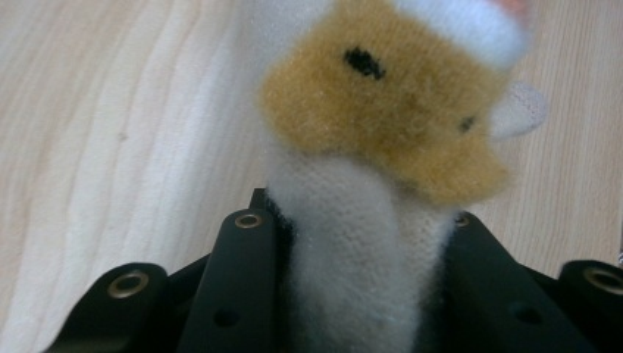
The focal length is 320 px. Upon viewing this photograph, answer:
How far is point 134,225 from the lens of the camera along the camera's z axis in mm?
136

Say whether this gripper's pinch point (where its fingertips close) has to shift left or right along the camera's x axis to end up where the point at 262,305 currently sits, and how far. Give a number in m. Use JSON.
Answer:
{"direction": "left", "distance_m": 0.018}

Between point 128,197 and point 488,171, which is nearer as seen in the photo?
point 488,171

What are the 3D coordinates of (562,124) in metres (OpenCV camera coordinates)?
(0.127, -0.027, 0.160)

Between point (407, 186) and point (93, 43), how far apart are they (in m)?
0.17

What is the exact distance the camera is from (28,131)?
0.467 ft

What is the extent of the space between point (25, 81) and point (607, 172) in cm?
28.3

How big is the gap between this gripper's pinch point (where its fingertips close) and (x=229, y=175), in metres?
0.06

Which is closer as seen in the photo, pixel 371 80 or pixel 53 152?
pixel 371 80

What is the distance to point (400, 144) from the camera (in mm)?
64

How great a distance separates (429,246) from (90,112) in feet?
0.51

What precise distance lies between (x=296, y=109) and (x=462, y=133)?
0.03 meters

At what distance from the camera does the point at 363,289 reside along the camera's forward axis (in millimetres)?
66

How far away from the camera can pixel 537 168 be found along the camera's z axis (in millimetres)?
154

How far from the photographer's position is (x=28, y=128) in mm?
143

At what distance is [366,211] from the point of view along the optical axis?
0.212 feet

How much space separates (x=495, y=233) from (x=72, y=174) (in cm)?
19.2

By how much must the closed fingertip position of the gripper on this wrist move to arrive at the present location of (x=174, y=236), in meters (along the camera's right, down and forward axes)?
(-0.069, 0.024, 0.025)

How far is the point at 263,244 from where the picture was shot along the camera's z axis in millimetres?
72

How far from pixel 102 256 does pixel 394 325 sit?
0.407 feet

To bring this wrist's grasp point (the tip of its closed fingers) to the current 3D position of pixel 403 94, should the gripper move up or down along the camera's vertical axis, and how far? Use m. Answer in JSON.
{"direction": "up", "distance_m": 0.018}

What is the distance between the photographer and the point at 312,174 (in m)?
0.07

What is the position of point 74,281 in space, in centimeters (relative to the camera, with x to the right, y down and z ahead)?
(-9.8, 4.3, 13.0)

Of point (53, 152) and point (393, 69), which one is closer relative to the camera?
point (393, 69)

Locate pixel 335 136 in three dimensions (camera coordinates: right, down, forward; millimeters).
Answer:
(5, -8, 65)
